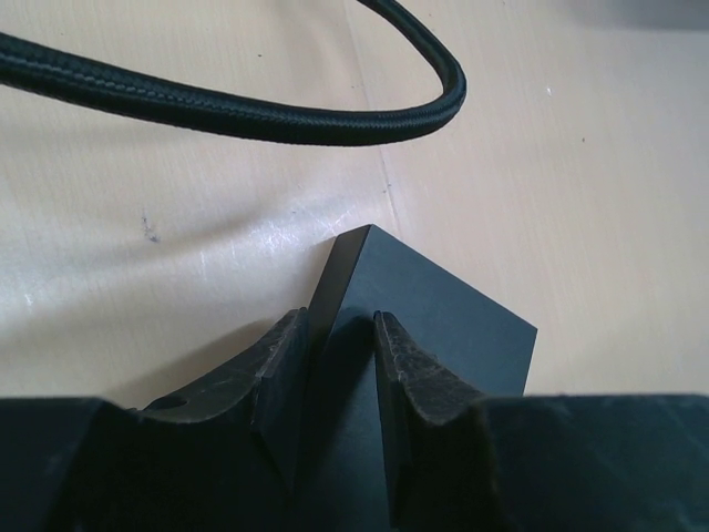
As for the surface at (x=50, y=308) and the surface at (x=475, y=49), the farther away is the surface at (x=475, y=49).
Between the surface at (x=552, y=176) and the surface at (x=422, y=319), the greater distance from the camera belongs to the surface at (x=552, y=176).
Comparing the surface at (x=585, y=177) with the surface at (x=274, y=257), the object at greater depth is the surface at (x=585, y=177).
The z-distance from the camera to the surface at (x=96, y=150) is 132 mm.
